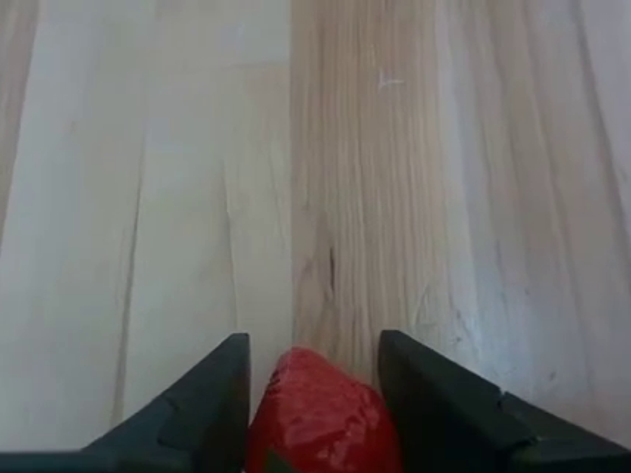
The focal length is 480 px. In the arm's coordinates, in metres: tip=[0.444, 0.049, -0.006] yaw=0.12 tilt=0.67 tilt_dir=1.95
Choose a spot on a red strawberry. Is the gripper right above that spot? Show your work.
Red strawberry: pixel (322, 422)
Where the gripper would land: (317, 349)
Offset right in the picture ≈ 0.003 m
Offset up in the picture ≈ -0.015 m
Picture right, in the arm's axes = (cos(yaw), sin(yaw)) = (cos(0.12), sin(0.12)) = (0.993, 0.120)
Picture up, in the arm's axes = (-sin(yaw), cos(yaw)) = (-0.120, 0.993)
Move = offset right × picture right + offset up × picture up = 0.003 × (0.993, 0.120) + (-0.015) × (-0.120, 0.993) = (0.005, -0.015) m
Target = tip + move = (0.444, 0.049) + (0.005, -0.015) = (0.449, 0.034) m
Distance to move = √(0.005² + (-0.015)²) = 0.016 m
Lined up (within 0.02 m)? 0.016 < 0.02, so yes
